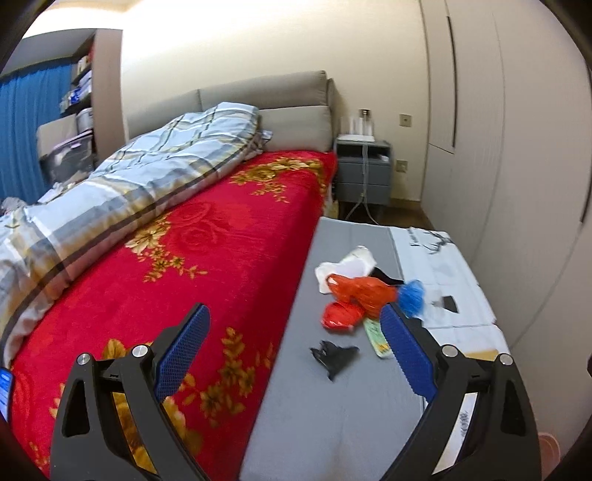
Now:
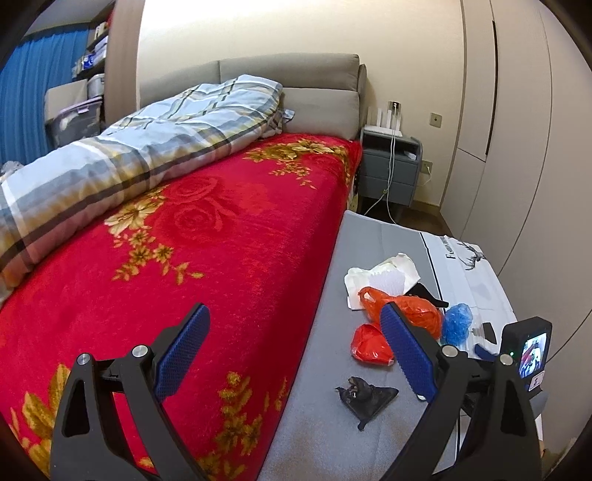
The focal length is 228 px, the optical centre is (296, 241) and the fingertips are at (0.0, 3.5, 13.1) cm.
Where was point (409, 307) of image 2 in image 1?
[361, 284]
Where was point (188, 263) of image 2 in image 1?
[197, 266]
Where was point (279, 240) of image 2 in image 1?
[259, 245]
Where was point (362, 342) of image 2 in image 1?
[329, 315]
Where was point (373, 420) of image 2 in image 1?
[340, 372]
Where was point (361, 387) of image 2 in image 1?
[330, 347]
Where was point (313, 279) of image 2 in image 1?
[289, 272]
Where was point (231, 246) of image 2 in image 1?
[225, 252]
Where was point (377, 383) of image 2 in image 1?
[343, 345]
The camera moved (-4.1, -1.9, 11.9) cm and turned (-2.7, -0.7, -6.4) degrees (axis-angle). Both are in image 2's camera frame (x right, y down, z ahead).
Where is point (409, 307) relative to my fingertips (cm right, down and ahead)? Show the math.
Match in image 1: (361, 284)
Lens distortion: too large to triangulate
Estimated depth ≈ 27.4 cm
Right of the camera ≈ 15.3 cm
Down from the camera ≈ 9.0 cm
Offset = (right, down, depth) - fingertips = (15.3, 9.0, 27.4) - (0.0, 3.5, 13.1) = (15.3, 5.5, 14.3) cm
Between the fingers? no
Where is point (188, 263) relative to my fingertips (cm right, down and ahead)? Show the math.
Match in image 1: (197, 266)
Lens distortion: small
Corrected for the turn = (197, 266) rotated by (2.7, 0.7, 6.4) degrees = (199, 244)
Shift in y = 244 - 263 = -19 px
Pixels from centre = 244 - 241 = 3 px
Depth = (focal length × move down - pixels from centre × move ahead) / shift = (228 × (-1.9) - 3 × 11.9) / (-19) = (-433.2 - 35.7) / (-19) = -468.9 / (-19) = 24.7 cm
Right of the camera ≈ -12.7 cm
Down from the camera ≈ 2.6 cm
Offset = (right, down, depth) - fingertips = (-12.7, 2.6, 24.7) - (0.0, 3.5, 13.1) = (-12.7, -0.9, 11.6) cm
Between the fingers? no
